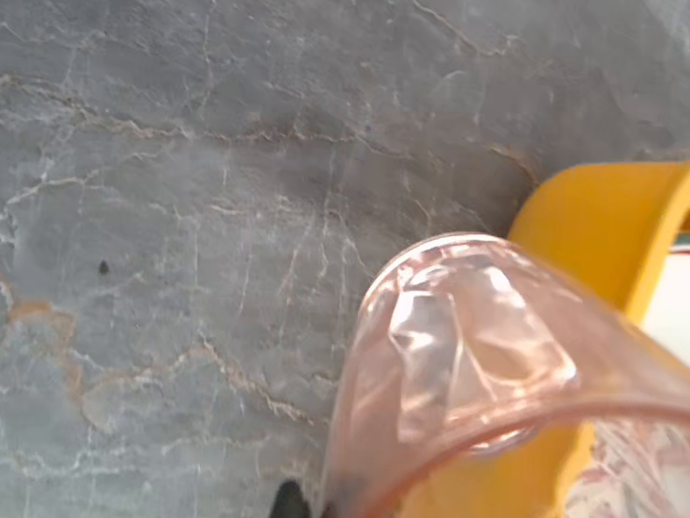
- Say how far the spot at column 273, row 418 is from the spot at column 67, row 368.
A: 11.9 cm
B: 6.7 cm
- B
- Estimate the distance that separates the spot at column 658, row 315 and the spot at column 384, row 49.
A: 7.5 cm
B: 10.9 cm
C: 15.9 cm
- C
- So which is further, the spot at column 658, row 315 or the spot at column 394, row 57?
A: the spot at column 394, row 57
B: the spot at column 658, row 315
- B
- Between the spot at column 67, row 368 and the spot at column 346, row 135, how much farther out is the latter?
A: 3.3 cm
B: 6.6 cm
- A
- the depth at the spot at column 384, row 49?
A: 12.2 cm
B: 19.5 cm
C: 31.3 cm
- B
